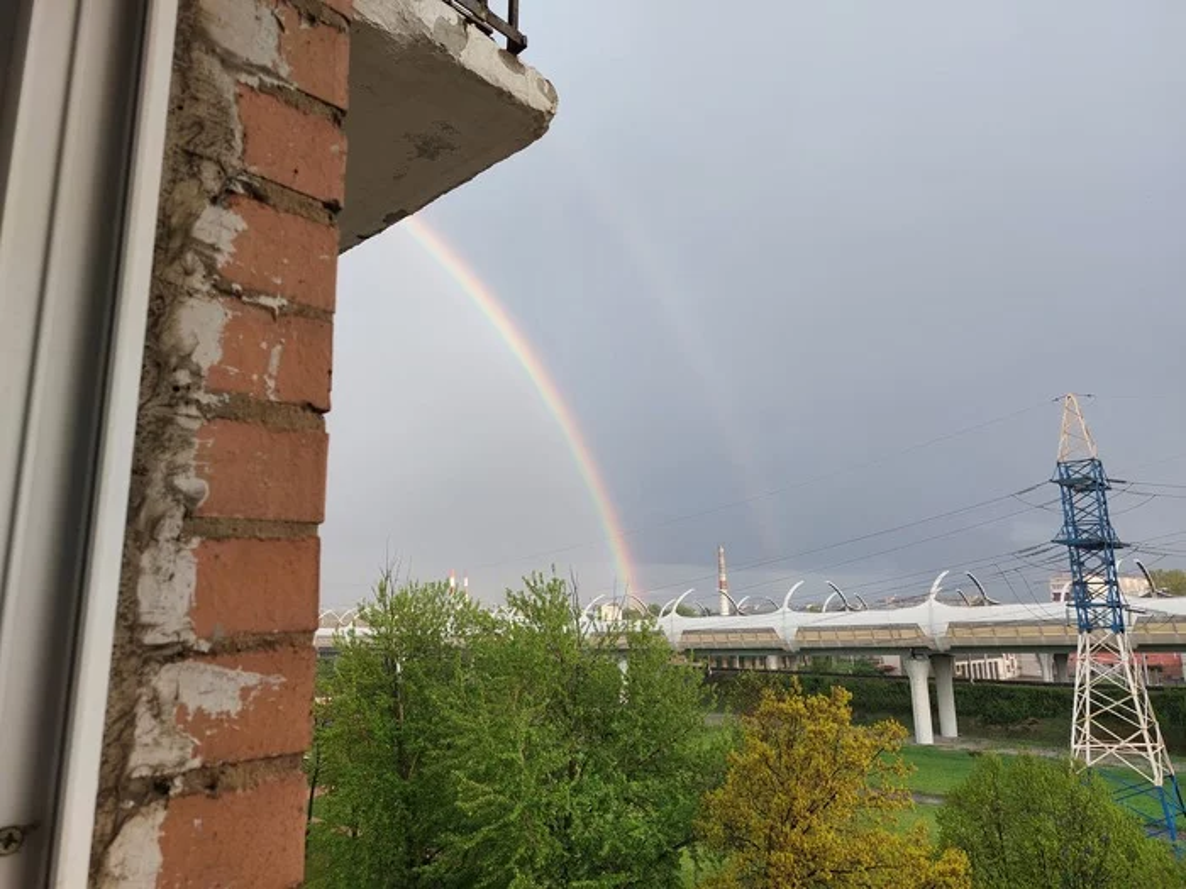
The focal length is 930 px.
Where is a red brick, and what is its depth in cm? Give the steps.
Location: (258, 708)
Opposite edges: (193, 754), (315, 664)
Span in the image = √((315 − 193)² + (754 − 664)²) = 152 px
Physical span ≈ 10.5 cm
Distance from the camera = focal length × physical span / span in the image = 930 × 10.5 / 152 = 64.2 cm
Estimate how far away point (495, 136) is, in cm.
74.1
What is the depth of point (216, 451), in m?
0.647
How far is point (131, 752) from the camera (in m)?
0.637
